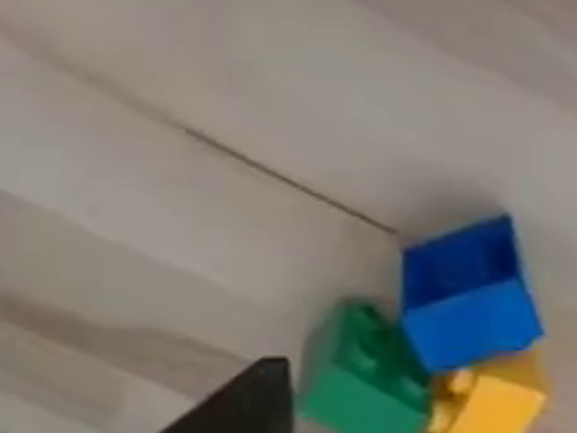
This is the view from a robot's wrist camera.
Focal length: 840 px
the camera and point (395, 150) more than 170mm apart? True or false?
True.
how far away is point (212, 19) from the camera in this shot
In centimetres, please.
20.7
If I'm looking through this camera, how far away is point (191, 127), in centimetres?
22.1
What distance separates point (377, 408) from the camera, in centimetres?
21.7
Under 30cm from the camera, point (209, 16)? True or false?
True.
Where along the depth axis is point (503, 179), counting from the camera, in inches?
8.4
